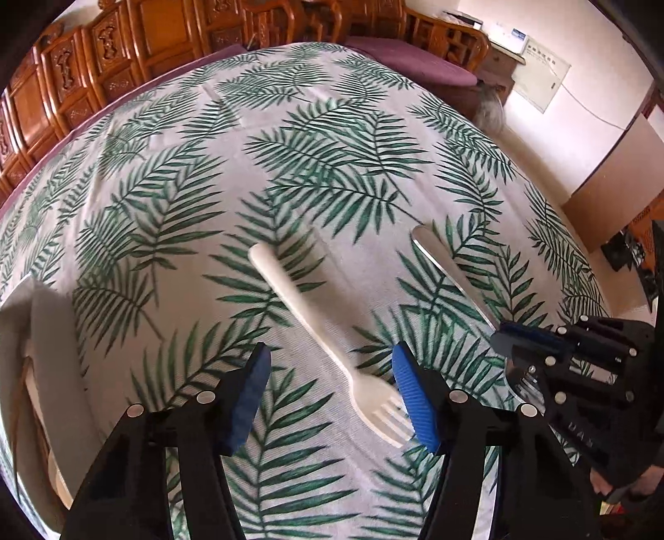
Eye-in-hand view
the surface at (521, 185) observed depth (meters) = 0.229
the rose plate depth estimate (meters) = not in frame
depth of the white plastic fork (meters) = 0.148
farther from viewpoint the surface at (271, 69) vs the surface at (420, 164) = surface at (271, 69)
